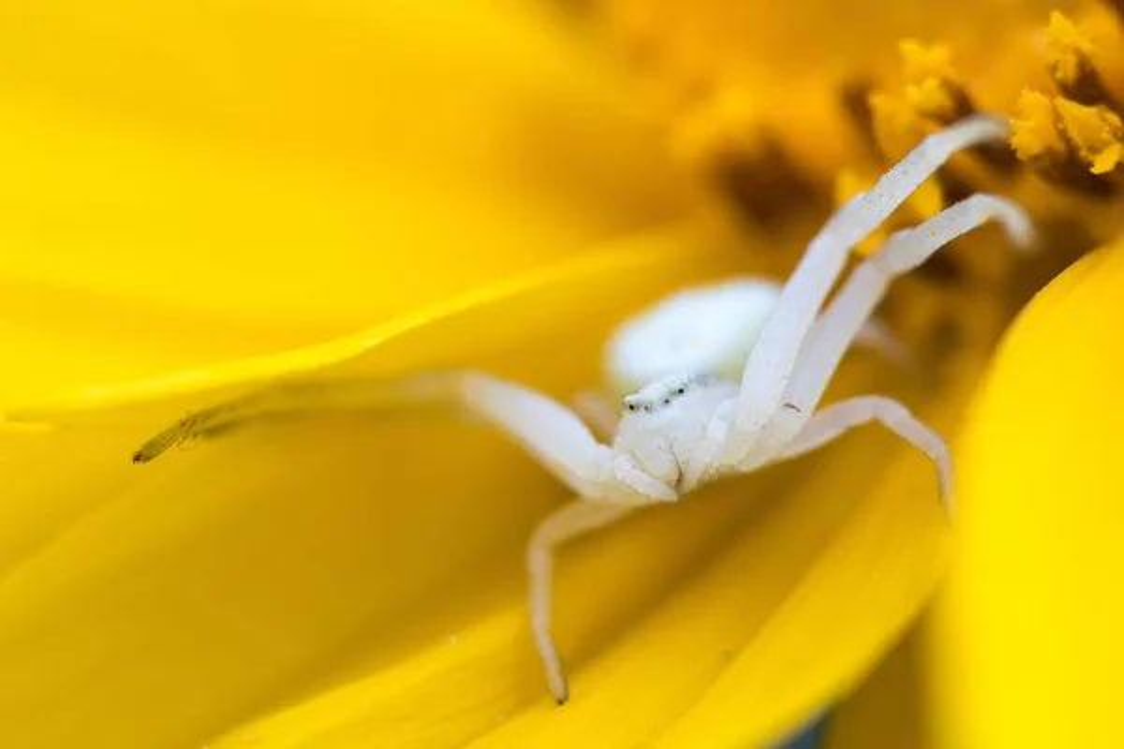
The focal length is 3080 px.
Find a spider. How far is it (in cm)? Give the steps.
Pixel: (725, 407)
Opposite edges: (141, 459), (1025, 220)
Size in pixels = √((1025 − 141)² + (459 − 220)²) = 916 px
Real size ≈ 1.9 cm
Depth = focal length × real size ÷ size in pixels = 3080 × 1.9 ÷ 916 = 6.4 cm
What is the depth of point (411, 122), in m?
0.078
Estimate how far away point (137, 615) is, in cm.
6.3
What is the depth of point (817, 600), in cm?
5.7
